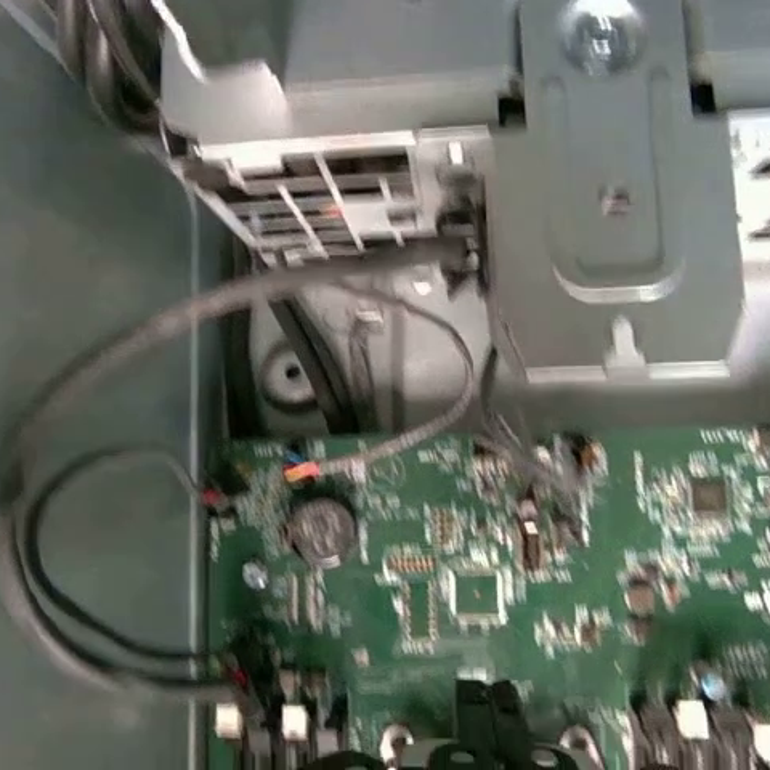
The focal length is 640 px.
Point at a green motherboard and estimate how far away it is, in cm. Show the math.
Position in the image: (714, 570)
Edge pixels: (558, 437), (558, 735)
Size in the image = 735 − 437 = 298 px
Actual size ≈ 9.2 cm
Depth = focal length × actual size ÷ size in the image = 640 × 9.2 ÷ 298 = 19.8 cm
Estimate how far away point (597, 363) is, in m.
0.124
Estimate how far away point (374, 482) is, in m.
0.207
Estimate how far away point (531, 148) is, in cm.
13.0
